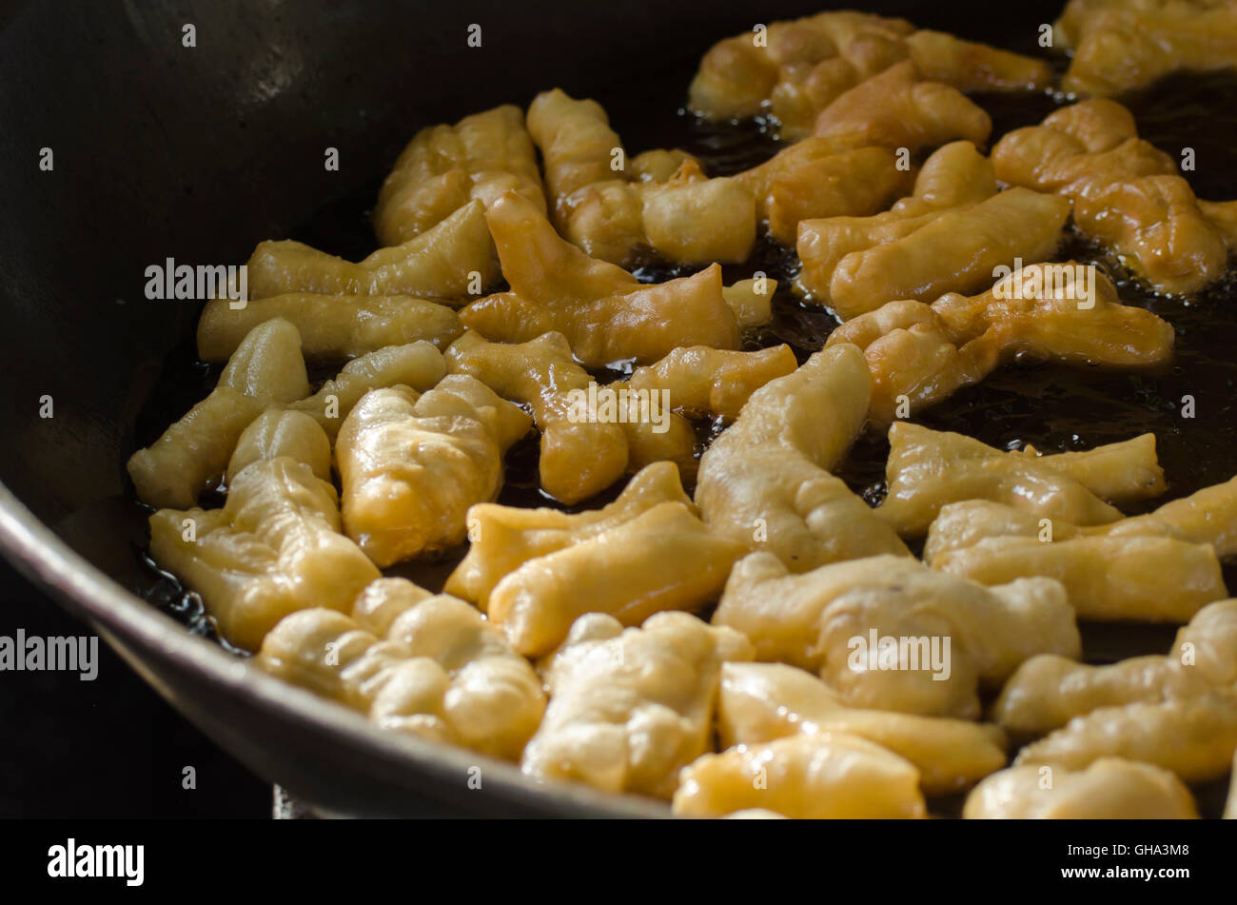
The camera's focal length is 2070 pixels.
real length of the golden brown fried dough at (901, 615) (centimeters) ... 8.0
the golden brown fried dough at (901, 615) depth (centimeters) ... 44.8
